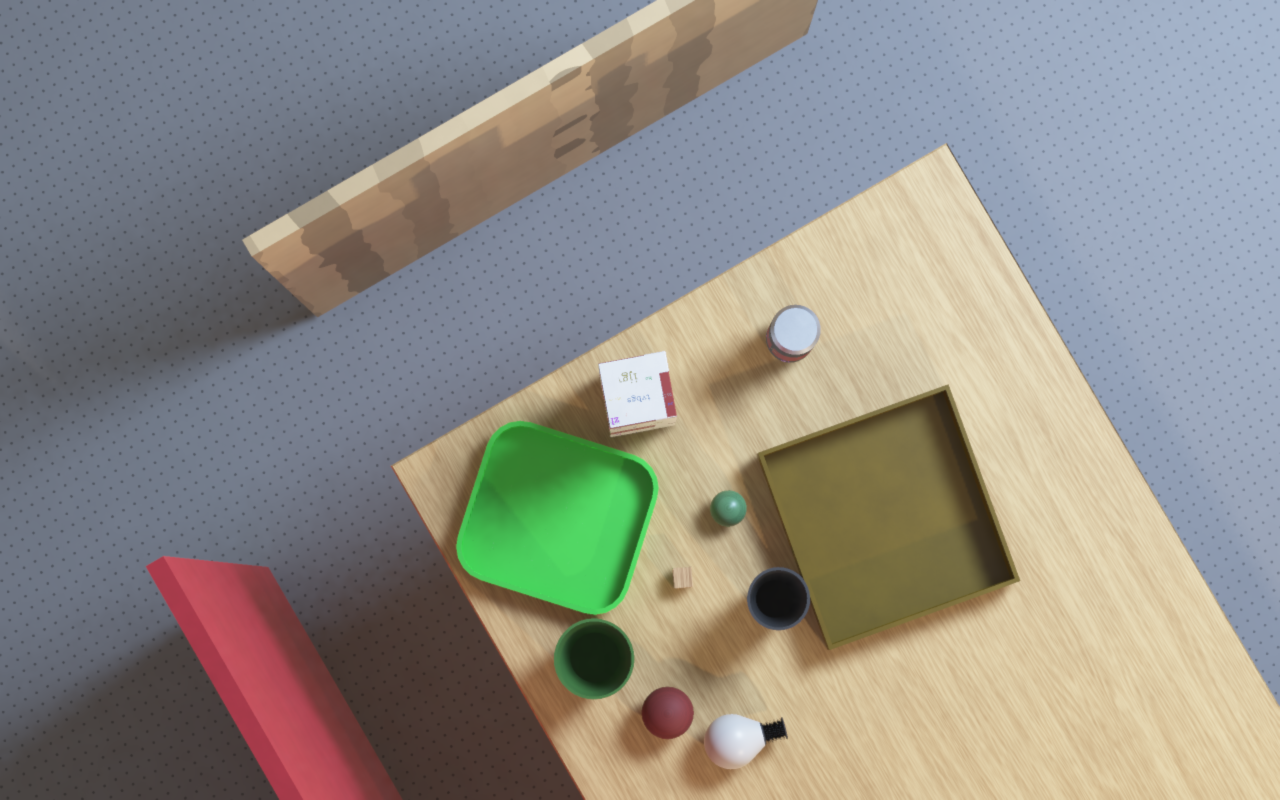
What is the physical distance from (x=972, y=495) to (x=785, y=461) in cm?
20.7

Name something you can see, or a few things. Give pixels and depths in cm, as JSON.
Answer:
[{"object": "cup", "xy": [594, 658], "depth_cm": 390.3}]

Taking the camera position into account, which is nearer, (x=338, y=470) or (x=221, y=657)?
(x=221, y=657)

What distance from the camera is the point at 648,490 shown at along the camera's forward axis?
3915 millimetres

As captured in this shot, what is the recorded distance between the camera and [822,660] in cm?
390.8

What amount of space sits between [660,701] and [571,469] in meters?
0.27

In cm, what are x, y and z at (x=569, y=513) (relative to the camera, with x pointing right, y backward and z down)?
(-7.7, -391.3, 12.4)

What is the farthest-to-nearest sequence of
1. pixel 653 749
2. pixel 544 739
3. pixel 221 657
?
pixel 544 739
pixel 653 749
pixel 221 657

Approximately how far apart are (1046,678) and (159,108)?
143.3cm

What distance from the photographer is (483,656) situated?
4.56 m

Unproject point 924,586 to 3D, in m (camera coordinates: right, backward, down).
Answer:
(0.309, -3.910, 0.203)

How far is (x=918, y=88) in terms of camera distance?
4.61 m

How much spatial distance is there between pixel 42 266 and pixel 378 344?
0.44 metres

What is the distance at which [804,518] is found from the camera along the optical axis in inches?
154.08

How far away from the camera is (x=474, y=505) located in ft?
12.84

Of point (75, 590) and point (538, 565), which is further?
point (75, 590)

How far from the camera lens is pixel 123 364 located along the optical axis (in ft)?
15.03

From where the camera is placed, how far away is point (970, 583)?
3910mm
